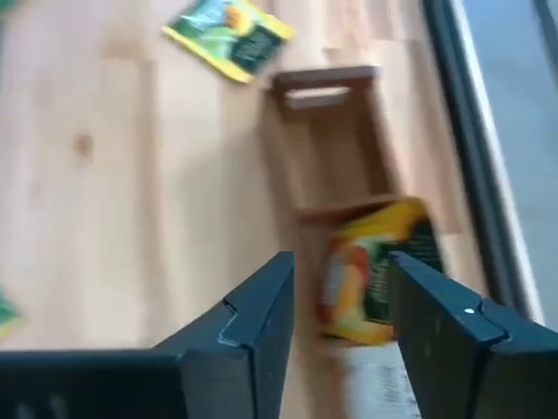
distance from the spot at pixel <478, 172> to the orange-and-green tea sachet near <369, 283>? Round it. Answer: About 0.14m apart.
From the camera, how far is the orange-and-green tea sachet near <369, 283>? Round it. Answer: About 0.21m from the camera.
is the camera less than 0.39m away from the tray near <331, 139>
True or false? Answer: true
